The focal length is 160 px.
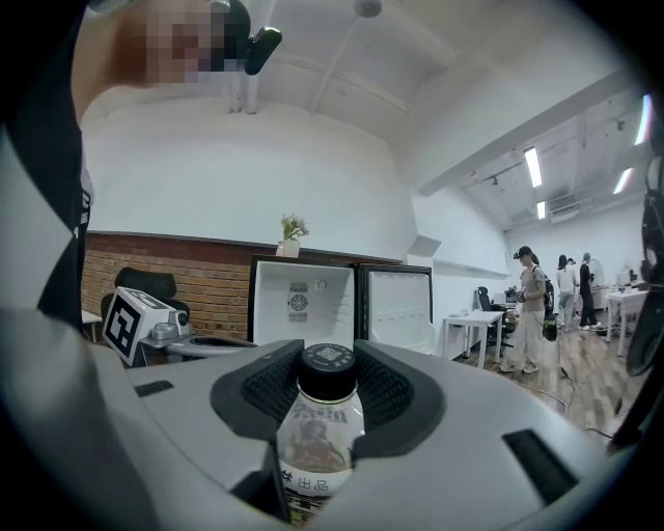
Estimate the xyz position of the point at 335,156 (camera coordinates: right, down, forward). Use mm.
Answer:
(35, -1063, 1388)

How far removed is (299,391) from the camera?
88 mm

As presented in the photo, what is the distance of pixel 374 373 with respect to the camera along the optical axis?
7.7 cm

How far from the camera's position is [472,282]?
2318 mm

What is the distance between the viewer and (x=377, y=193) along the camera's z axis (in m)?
1.494

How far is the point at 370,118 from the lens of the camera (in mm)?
1519

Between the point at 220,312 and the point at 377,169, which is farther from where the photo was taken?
the point at 377,169

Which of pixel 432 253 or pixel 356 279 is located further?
pixel 432 253

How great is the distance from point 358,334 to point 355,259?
798 mm

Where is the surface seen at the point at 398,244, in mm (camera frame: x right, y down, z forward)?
(660, -181, 1474)

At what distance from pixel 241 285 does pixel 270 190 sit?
0.739 metres

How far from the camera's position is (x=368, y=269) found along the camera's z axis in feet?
2.044

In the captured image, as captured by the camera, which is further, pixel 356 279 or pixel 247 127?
pixel 247 127

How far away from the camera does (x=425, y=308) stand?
686 millimetres

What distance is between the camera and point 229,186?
0.966m

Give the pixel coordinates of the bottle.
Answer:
(324, 420)

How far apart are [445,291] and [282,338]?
2.182m

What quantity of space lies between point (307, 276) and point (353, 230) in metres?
0.697
